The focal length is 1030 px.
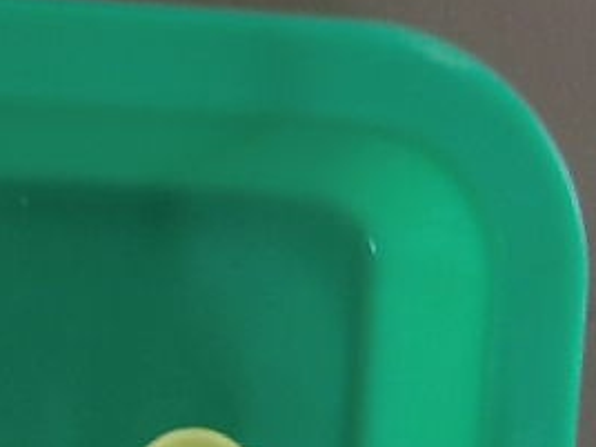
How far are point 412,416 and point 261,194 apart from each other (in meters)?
0.05

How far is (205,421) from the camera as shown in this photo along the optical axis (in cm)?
18.3

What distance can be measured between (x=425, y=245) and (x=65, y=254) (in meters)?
0.06

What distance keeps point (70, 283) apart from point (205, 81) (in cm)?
5.0

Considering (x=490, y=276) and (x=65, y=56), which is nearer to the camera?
(x=65, y=56)

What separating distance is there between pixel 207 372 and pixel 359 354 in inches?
1.09

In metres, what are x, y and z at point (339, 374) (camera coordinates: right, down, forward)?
(0.007, 0.027, 0.188)

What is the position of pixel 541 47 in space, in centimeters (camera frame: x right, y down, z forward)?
(4.4, -3.2, 19.5)

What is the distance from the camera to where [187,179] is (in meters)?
0.18

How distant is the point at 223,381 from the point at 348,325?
2.5 centimetres

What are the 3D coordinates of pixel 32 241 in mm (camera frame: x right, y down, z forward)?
(-46, 3, 176)

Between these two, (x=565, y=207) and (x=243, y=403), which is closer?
(x=565, y=207)

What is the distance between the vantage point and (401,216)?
18.4 cm

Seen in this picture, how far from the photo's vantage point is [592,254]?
19.9cm

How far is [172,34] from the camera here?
147 millimetres

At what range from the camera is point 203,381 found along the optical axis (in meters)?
0.18

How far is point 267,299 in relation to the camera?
185 mm

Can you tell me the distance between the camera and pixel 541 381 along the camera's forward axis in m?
0.17

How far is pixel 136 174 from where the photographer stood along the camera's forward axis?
0.585 ft
